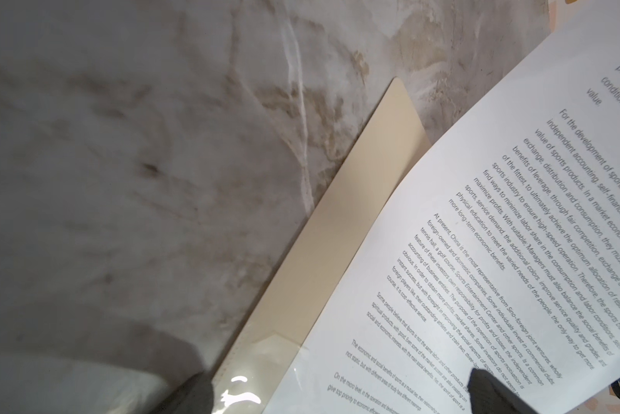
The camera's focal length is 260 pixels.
| the paper seen at x=537, y=249 camera distance | 6.1 inches |
| the paper seen at x=537, y=249 up/down from approach axis (gripper frame) | up by 0.5 inches |
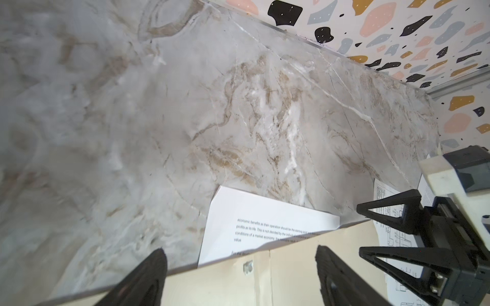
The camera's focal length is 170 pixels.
| the sheet seen at x=252, y=222 camera distance | 7.8 inches |
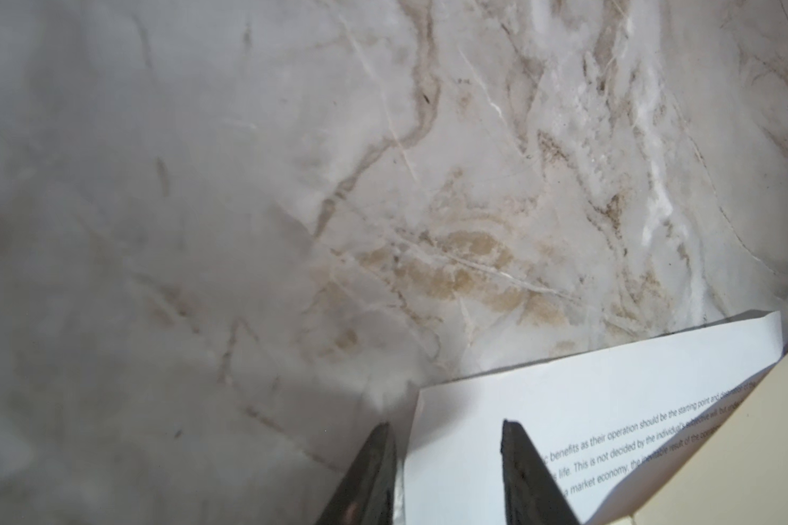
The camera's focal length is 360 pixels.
| the sheet seen at x=622, y=406 camera distance | 5.4 inches |
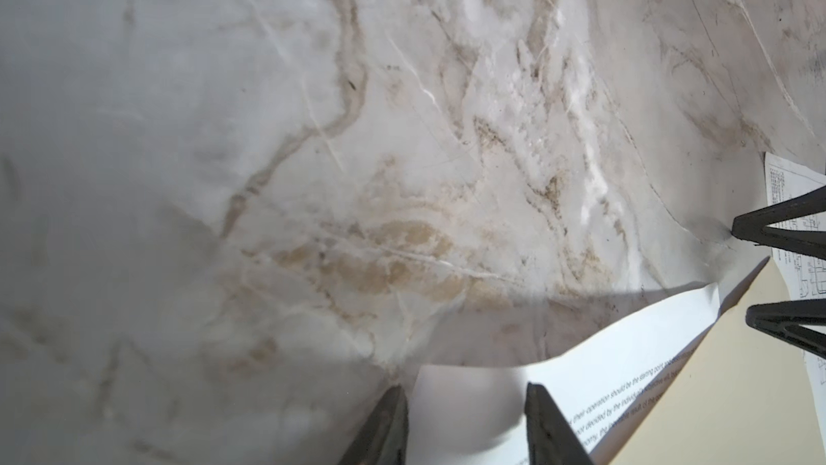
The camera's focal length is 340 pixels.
| the sheet seen at x=609, y=378 camera distance | 5.8 inches |
